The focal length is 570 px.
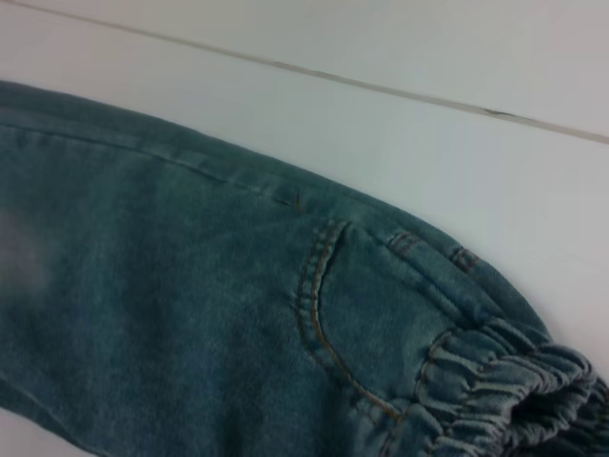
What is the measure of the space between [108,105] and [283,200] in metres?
0.155

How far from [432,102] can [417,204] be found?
71 mm

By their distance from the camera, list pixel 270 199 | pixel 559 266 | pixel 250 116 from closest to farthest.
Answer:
pixel 559 266
pixel 270 199
pixel 250 116

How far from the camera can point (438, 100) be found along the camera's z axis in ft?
1.080

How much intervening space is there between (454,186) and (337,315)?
0.303 ft

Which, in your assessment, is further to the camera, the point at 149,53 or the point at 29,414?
the point at 149,53

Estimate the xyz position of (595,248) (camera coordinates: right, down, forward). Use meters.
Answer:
(0.127, 0.008, 0.260)

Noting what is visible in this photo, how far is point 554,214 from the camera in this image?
0.274 m

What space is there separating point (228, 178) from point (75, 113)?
5.15 inches

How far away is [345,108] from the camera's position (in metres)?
0.341

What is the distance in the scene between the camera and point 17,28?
1.548 ft

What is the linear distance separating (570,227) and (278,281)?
0.138 metres

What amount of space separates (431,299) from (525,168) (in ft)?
0.294

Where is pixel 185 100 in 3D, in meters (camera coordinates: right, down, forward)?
(-0.082, -0.084, 0.376)

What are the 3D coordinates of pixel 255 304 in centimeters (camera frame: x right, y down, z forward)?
(-2.6, 3.5, 27.1)

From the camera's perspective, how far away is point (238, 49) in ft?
1.290

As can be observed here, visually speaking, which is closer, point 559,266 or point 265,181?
point 559,266

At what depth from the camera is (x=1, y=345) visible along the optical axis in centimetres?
29.3

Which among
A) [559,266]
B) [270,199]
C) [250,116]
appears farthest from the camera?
[250,116]

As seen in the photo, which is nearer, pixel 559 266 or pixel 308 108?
pixel 559 266

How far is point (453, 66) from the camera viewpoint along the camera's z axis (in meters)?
0.342

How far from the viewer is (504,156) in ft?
0.979

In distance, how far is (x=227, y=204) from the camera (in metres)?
0.309
